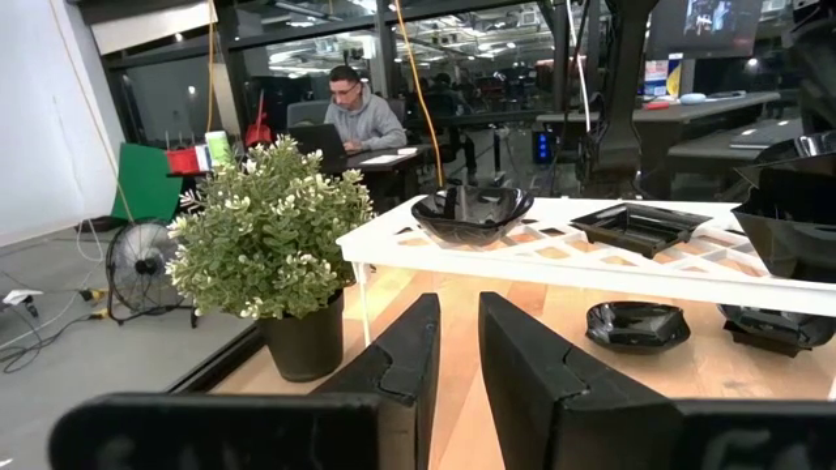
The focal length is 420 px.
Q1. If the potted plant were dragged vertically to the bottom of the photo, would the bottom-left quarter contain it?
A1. yes

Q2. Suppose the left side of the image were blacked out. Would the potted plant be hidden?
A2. yes

